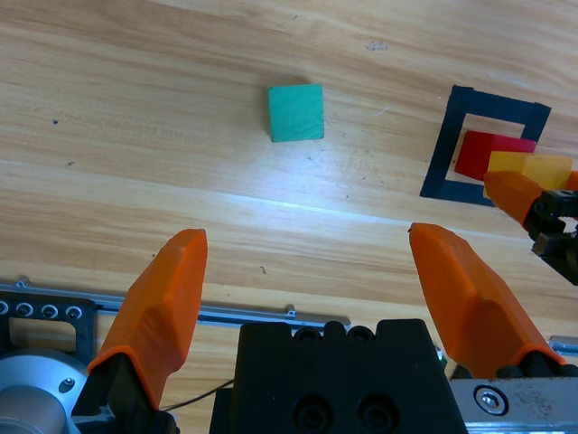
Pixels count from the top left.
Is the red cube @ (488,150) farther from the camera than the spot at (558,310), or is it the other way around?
It's the spot at (558,310).

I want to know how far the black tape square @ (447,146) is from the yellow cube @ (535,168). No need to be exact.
Around 83 mm, point to point.

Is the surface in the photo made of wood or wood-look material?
Yes, it has wood grain.

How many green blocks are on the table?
One.

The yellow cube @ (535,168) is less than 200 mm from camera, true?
Nope.

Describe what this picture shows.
A gripper with orange fingers is over a wooden table with a green block, while another orange-fingered gripper at the right is at a yellow block beside a red one, near a dark tape outline.

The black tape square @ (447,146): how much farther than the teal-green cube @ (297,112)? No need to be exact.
Looks like 65 mm.

